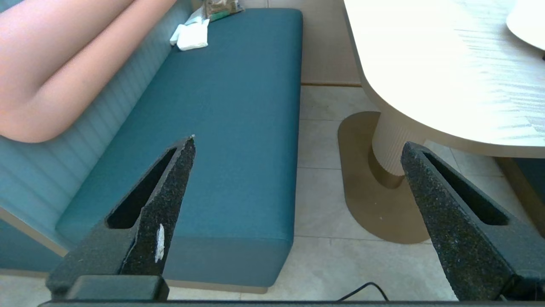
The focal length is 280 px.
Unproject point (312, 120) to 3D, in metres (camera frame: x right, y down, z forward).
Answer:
(0.199, -0.184, 1.412)

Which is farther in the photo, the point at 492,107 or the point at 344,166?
the point at 344,166

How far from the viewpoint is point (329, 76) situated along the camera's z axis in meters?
1.622

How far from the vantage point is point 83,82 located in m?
0.571

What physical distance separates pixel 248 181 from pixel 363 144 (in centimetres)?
82.8

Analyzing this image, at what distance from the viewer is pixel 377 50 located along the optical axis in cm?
46.5

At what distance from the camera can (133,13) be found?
72.4 centimetres

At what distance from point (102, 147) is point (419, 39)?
74.3 centimetres

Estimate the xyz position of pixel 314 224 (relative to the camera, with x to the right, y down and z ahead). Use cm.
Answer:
(15.4, 25.5, 104.6)

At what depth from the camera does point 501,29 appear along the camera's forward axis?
506 millimetres

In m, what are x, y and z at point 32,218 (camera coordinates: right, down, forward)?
(-0.450, 0.116, 0.515)

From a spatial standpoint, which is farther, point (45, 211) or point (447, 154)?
point (447, 154)

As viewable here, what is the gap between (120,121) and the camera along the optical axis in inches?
30.06

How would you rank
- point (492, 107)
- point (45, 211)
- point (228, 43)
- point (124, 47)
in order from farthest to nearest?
point (228, 43) > point (124, 47) > point (45, 211) > point (492, 107)

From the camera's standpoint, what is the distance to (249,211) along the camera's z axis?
0.568m

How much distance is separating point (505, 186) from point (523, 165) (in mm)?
110

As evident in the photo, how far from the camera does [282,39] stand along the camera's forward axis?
1051 millimetres

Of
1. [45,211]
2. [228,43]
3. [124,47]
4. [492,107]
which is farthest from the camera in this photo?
[228,43]

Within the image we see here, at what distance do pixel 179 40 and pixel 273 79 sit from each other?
1.497 feet

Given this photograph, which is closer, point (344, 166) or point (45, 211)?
point (45, 211)

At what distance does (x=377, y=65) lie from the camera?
434mm

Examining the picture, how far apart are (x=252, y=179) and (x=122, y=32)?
1.603 ft

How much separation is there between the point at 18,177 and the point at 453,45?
79.6 cm
